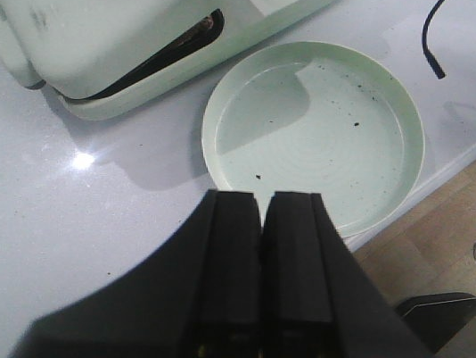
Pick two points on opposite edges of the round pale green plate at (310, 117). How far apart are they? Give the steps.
Physical size ≈ 18.4 cm
Opposite edges: (207, 107), (421, 161)
Size in the image = √((421 - 207)² + (161 - 107)²) = 221 px
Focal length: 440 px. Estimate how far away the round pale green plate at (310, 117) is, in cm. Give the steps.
Distance = focal length × physical size / size in the image = 440 × 18.4 / 221 = 36.6 cm
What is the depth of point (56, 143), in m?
0.384
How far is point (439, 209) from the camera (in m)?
1.168
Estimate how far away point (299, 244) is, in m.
0.089
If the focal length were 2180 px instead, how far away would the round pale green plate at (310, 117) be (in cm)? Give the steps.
Distance = focal length × physical size / size in the image = 2180 × 18.4 / 221 = 181.5 cm
